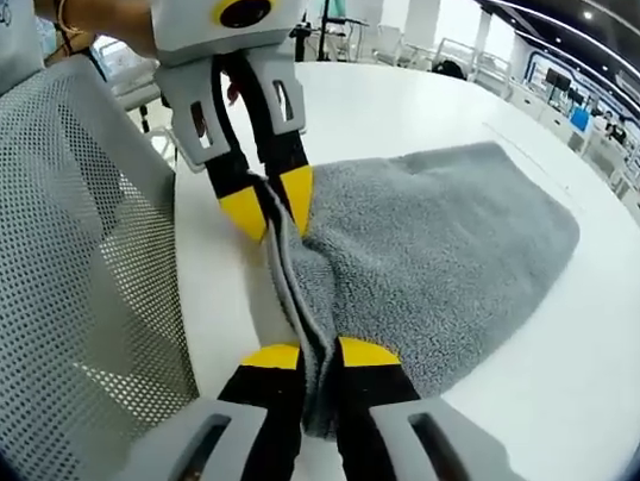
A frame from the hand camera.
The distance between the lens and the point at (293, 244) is 5.7 inches.
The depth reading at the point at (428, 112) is 15.0 inches.
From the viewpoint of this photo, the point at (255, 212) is 5.5 inches away.
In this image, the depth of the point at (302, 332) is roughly 4.4 inches.
